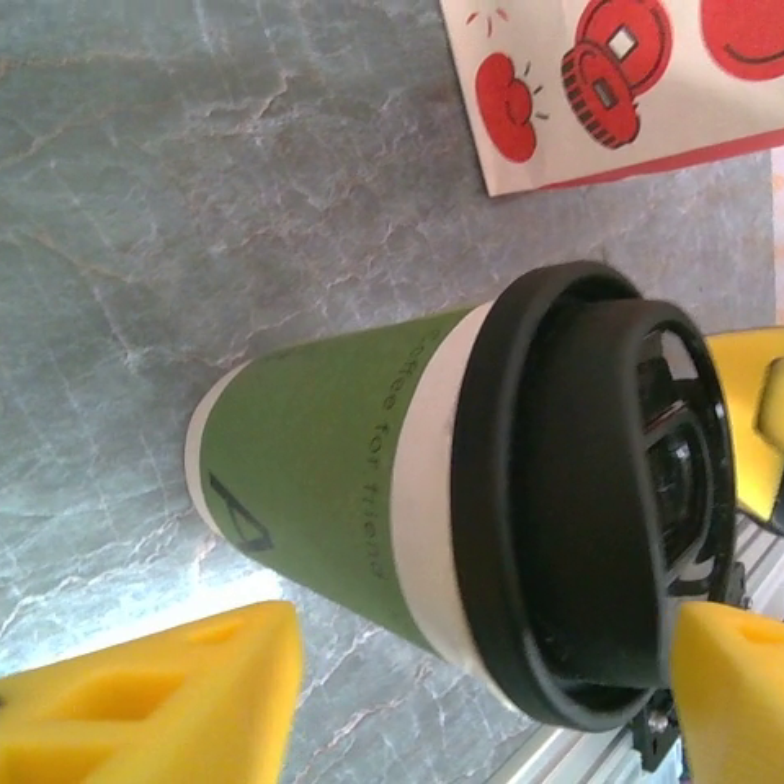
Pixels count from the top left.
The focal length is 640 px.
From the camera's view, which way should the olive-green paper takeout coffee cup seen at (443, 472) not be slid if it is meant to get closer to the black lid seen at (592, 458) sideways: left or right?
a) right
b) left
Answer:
b) left
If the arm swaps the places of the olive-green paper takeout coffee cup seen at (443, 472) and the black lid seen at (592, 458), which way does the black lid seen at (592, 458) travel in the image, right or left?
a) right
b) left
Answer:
b) left
